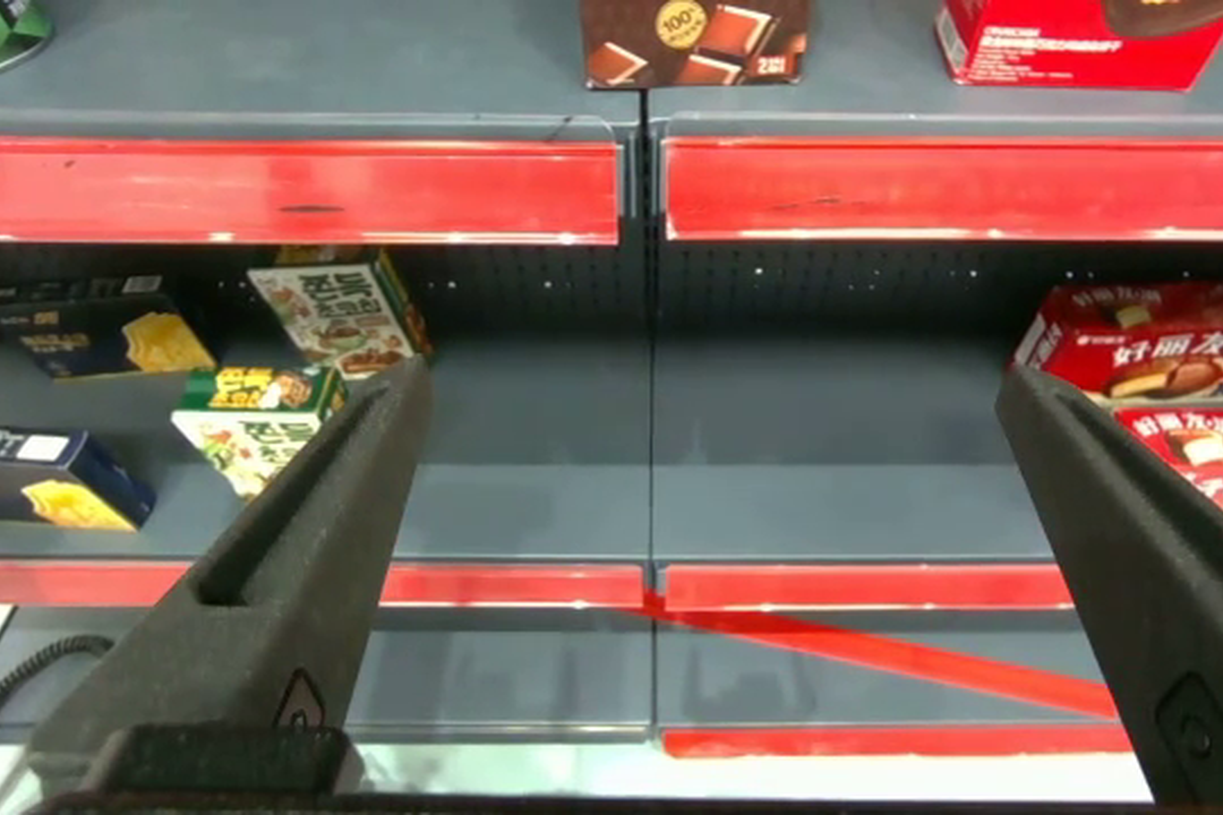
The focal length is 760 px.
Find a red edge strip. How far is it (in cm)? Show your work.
Location: (139, 191)
Endpoints: (282, 241), (283, 141)
Apparent span = √((283 - 282)² + (241 - 141)²) = 100 px
Physical span ≈ 4.0 cm
Distance from the camera = focal length × physical span / apparent span = 760 × 4.0 / 100 = 30.4 cm
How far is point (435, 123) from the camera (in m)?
0.300
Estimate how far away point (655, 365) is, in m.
0.768
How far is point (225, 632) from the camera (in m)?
0.075
